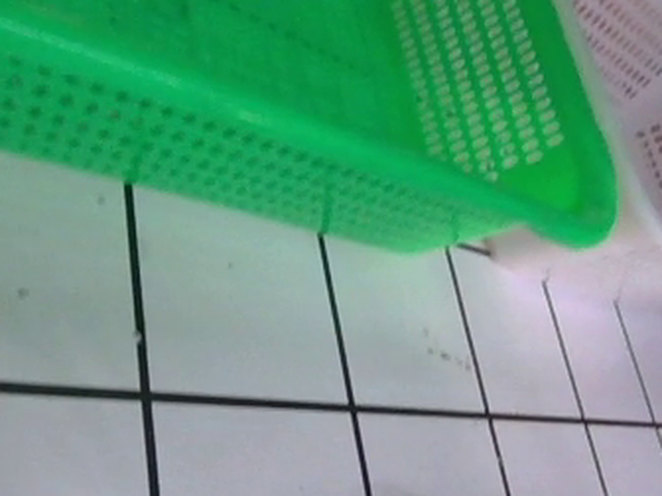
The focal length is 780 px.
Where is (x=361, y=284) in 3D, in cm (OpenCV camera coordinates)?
(1.4, 1.7, 36.4)

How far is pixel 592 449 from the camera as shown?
1.481 ft

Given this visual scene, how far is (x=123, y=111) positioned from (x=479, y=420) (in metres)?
0.246

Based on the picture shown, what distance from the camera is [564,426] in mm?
441

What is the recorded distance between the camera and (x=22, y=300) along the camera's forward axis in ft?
0.788

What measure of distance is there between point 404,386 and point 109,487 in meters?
0.159

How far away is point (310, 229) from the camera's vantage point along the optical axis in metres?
0.342

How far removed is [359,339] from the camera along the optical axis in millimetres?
346

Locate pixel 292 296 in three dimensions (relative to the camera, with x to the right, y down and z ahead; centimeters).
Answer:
(-1.6, 2.1, 32.8)

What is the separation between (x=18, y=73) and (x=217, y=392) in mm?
130

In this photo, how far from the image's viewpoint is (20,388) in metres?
0.227

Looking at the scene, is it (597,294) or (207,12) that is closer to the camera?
(207,12)

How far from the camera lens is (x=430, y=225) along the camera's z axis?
0.333 m

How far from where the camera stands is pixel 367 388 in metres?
0.335

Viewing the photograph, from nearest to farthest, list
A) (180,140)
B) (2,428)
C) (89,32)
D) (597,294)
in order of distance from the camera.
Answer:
(89,32)
(2,428)
(180,140)
(597,294)

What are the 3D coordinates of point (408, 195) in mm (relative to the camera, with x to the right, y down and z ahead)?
(29, -19, 294)

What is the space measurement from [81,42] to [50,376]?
0.365 feet

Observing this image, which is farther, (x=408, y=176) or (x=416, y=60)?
(x=416, y=60)

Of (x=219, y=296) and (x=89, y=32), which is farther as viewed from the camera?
(x=219, y=296)

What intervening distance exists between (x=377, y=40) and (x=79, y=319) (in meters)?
0.274

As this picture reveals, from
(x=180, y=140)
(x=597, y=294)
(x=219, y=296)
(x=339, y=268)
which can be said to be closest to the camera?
(x=180, y=140)

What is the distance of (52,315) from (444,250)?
0.778ft

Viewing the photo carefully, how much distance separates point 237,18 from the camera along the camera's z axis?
37.6cm
